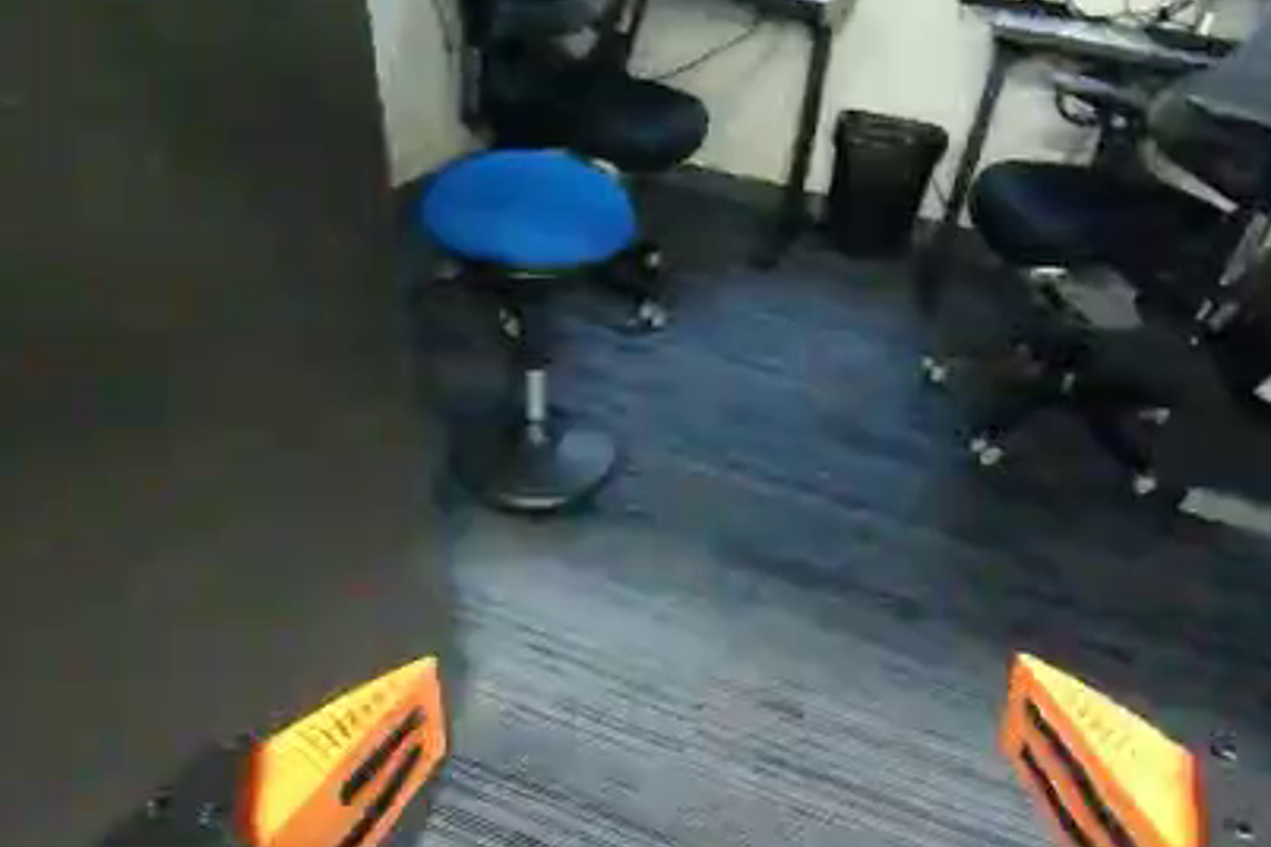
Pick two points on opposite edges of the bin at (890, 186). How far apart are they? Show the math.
Actual size ≈ 30.9 cm
Edges: (832, 179), (923, 191)
Size in pixels = √((923 - 832)² + (191 - 179)²) = 92 px
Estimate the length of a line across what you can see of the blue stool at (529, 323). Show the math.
Actual size ≈ 59.5 cm
Edges: (529, 153), (529, 513)
Size in pixels = 513 - 153 = 360 px
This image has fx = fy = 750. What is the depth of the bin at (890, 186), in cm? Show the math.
Depth = focal length · actual size / size in pixels = 750 · 30.9 / 92 = 251.9 cm
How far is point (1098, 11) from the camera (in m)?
2.243
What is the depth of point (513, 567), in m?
1.316
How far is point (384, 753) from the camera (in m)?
0.164
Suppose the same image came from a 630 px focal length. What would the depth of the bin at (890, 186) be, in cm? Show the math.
Depth = focal length · actual size / size in pixels = 630 · 30.9 / 92 = 211.6 cm
